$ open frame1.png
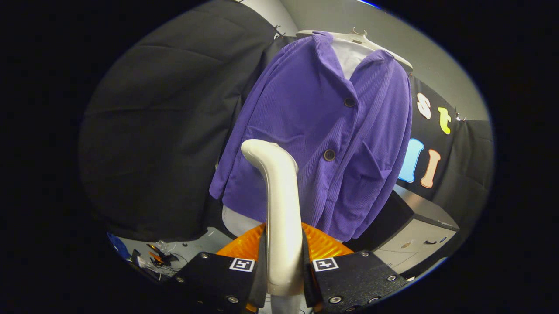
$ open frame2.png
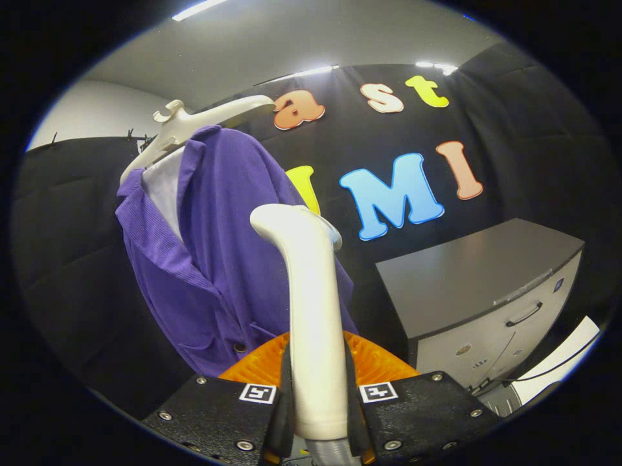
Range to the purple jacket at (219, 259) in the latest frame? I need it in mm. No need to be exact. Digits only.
271
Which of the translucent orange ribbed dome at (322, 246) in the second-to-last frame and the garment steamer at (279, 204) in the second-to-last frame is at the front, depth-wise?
translucent orange ribbed dome
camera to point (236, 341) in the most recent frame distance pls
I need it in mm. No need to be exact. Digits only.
279
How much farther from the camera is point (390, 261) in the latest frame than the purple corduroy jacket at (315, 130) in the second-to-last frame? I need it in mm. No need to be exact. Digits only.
291
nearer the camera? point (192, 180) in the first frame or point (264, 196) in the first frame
point (264, 196) in the first frame
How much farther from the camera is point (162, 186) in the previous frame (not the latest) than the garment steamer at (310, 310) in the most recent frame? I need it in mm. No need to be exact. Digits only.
453
